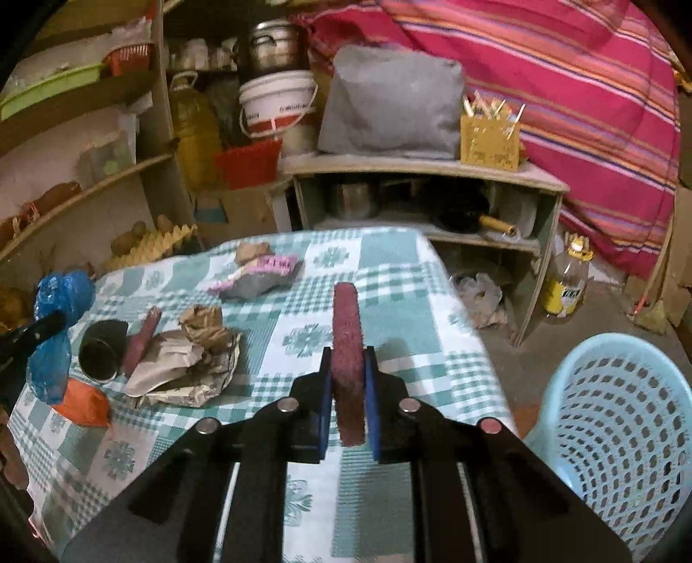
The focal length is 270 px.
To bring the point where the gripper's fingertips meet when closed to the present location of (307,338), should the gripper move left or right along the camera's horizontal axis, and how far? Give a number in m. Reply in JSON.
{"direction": "left", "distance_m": 0.039}

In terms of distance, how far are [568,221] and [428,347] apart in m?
1.094

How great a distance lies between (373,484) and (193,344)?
7.12 inches

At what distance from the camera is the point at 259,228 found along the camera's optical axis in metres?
0.690

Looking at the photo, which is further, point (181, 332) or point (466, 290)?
point (466, 290)

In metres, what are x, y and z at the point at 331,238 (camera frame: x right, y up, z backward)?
(-0.024, 0.069, -0.404)

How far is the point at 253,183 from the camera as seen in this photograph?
0.736m

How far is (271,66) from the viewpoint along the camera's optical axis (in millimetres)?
659

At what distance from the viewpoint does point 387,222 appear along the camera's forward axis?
2.639 feet

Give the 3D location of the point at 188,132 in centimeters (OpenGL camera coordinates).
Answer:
(-55.9, 53.5, -70.4)

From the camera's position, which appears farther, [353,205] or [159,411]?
[353,205]

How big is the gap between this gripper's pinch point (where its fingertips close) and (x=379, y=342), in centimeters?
10.8

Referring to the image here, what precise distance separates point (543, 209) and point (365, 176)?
54.9cm

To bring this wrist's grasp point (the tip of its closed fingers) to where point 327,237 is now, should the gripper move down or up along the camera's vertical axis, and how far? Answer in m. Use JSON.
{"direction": "up", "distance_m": 0.108}

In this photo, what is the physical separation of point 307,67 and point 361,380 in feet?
3.463

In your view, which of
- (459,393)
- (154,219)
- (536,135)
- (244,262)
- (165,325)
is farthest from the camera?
(154,219)

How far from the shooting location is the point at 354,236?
15.81 inches

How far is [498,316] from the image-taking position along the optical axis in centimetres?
83.0

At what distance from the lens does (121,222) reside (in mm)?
688

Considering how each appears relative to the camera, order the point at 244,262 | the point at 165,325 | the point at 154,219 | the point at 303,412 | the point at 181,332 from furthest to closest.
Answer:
the point at 154,219 > the point at 244,262 > the point at 165,325 > the point at 181,332 > the point at 303,412

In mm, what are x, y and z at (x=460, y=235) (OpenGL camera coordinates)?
(317, 135, -687)

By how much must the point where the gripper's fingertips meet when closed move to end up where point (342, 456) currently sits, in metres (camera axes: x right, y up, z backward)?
(-0.004, -0.078, -0.022)

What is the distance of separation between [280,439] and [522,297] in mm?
911

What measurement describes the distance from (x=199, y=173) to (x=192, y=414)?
0.887 meters

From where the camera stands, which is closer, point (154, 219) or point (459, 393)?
point (459, 393)

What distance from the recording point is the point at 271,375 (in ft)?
0.712

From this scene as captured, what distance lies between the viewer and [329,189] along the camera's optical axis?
2.701ft
